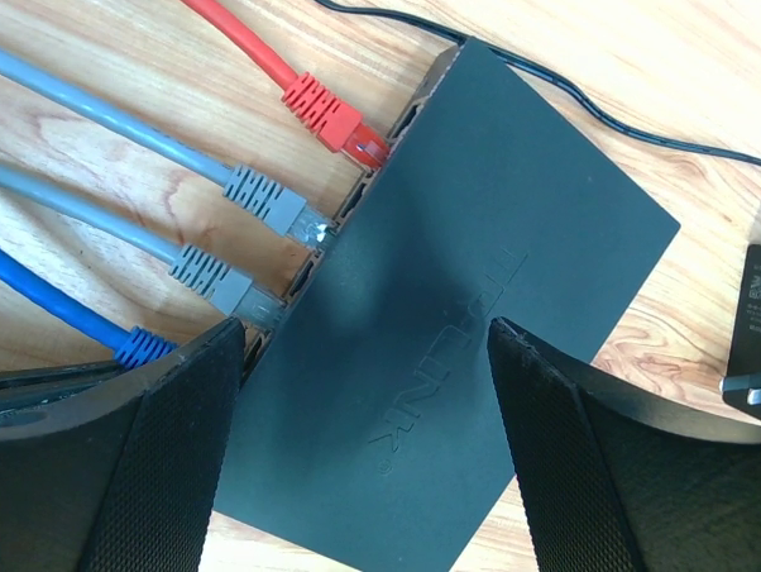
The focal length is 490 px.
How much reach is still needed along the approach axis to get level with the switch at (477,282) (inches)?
0.5 inches
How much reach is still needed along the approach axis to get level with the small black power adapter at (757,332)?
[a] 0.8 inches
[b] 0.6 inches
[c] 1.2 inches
c
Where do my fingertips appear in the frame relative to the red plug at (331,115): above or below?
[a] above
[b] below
b
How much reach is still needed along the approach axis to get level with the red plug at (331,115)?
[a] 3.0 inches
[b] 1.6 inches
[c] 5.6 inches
b
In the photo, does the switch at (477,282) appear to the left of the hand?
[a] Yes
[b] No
b
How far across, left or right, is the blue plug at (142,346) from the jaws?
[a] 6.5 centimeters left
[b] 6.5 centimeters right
a
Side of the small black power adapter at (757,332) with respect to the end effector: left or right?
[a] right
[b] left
a
